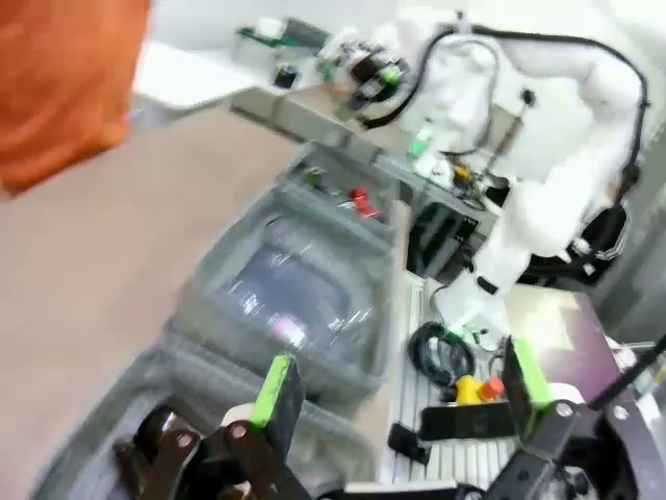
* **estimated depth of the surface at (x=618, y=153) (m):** 0.573
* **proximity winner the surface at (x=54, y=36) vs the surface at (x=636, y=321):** surface at (x=54, y=36)
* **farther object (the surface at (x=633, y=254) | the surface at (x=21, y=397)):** surface at (x=633, y=254)
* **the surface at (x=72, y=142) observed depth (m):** 0.485
